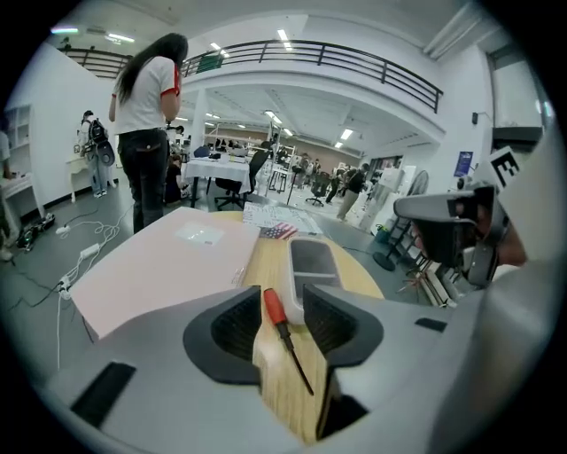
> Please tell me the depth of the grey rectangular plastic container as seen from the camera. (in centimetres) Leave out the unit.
26
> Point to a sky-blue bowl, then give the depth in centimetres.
No sky-blue bowl visible
